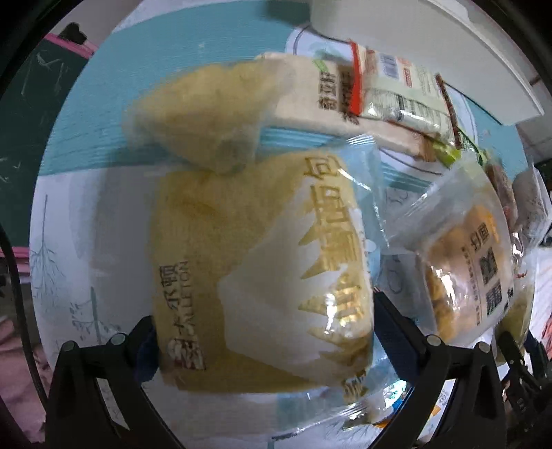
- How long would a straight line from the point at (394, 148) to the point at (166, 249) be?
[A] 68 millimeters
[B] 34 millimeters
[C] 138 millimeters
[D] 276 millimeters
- C
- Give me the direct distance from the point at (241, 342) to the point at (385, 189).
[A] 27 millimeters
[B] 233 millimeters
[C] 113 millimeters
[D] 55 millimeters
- C
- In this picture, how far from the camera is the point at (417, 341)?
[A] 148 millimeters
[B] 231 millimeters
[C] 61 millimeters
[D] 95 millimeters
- C
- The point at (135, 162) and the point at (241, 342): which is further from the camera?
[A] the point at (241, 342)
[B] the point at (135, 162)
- B
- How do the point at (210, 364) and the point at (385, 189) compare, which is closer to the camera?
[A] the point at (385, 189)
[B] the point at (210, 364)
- B
